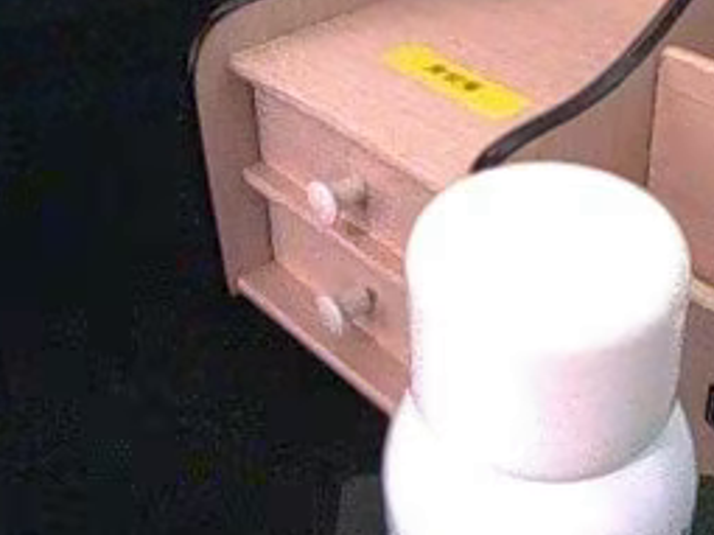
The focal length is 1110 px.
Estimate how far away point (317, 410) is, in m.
0.313
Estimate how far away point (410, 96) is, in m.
0.297
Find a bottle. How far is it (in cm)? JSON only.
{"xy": [536, 452], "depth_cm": 12.3}
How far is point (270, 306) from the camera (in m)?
0.342
